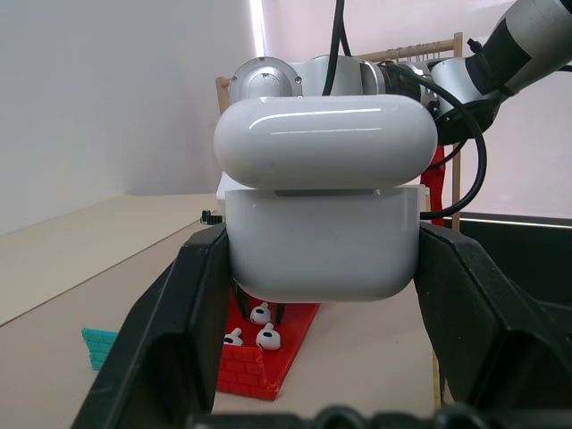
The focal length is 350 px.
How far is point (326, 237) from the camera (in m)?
0.086
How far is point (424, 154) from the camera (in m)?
0.076
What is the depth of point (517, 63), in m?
0.278
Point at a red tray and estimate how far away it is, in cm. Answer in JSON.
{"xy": [251, 371], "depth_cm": 20.5}
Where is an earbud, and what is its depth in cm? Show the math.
Location: (266, 339)
Edges: (256, 336), (279, 336)
Size in the image = 279 − 256 = 23 px
True size ≈ 1.6 cm
Distance from the camera = focal length × true size / size in the image = 350 × 1.6 / 23 = 24.3 cm
